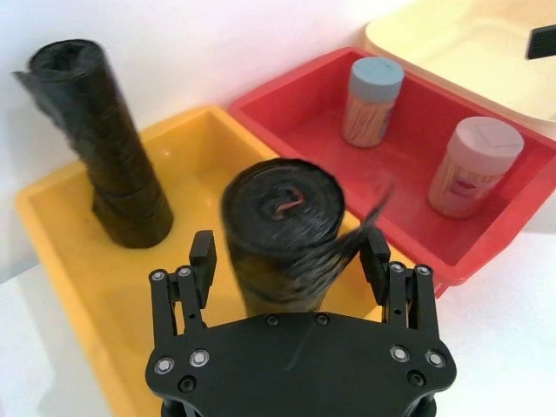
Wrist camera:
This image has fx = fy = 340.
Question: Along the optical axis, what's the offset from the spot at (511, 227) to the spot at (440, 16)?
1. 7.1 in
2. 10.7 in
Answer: 2

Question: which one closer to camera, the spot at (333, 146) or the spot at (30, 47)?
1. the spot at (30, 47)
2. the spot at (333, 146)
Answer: 1

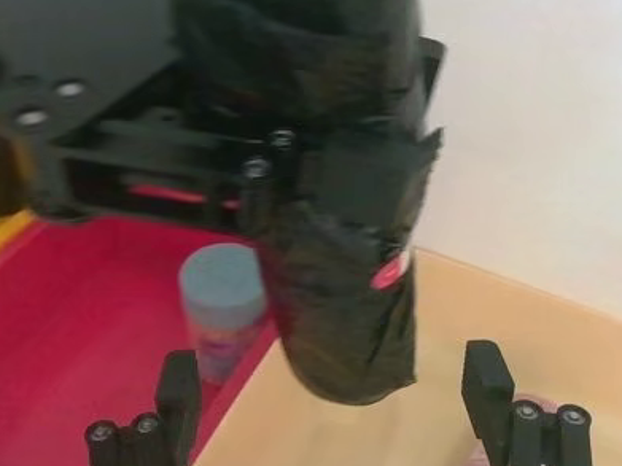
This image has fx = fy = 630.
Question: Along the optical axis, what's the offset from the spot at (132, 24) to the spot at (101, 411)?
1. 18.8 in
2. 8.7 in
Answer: 2

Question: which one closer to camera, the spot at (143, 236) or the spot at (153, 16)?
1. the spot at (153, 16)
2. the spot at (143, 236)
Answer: 1

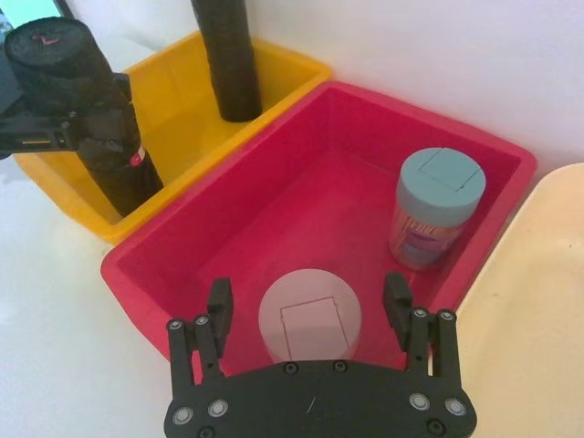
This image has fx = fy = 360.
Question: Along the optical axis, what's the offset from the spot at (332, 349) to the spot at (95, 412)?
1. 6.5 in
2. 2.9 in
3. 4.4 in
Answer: 2

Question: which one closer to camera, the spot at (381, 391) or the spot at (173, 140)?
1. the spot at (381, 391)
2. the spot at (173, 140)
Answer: 1

